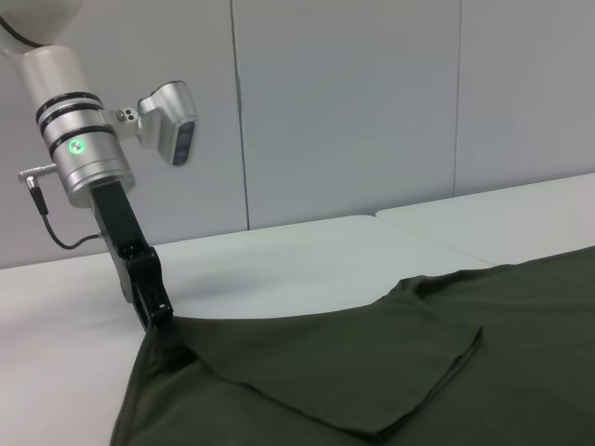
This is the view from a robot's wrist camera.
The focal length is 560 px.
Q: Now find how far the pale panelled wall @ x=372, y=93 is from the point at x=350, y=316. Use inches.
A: 18.8in
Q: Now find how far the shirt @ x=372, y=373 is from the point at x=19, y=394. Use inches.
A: 11.2in
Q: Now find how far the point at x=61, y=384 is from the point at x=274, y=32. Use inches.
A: 22.2in
